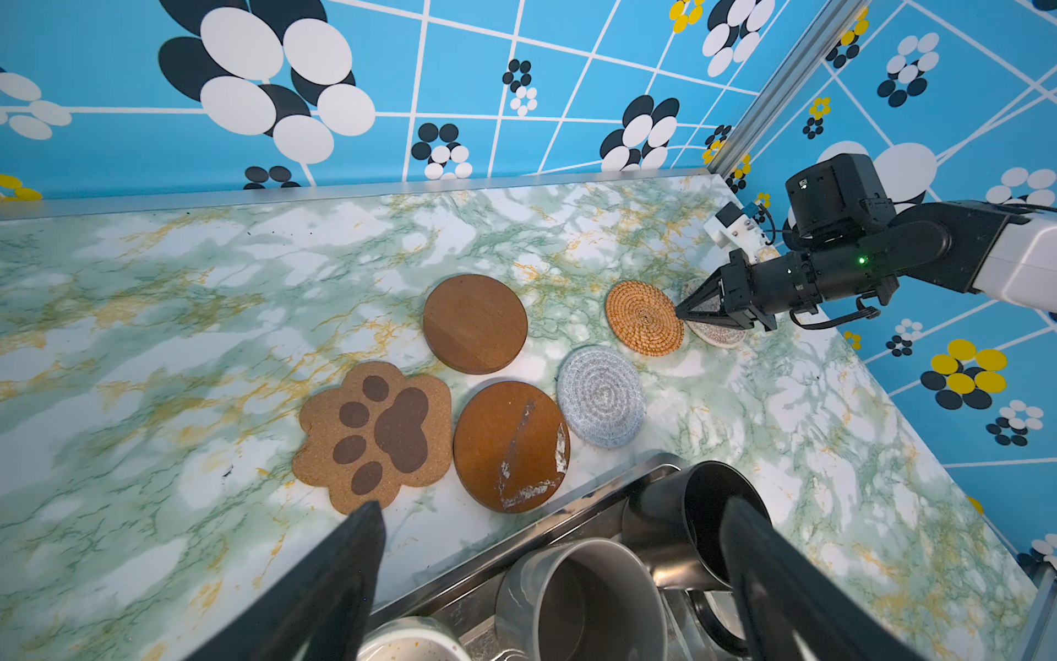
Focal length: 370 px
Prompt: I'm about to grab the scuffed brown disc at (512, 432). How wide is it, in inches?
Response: Just about 4.2in.

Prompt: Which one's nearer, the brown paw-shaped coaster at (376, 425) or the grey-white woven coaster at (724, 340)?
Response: The closer one is the brown paw-shaped coaster.

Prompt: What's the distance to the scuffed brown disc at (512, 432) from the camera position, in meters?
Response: Estimated at 0.346m.

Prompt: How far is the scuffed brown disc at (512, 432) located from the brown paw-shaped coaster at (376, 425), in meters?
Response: Just about 0.118m.

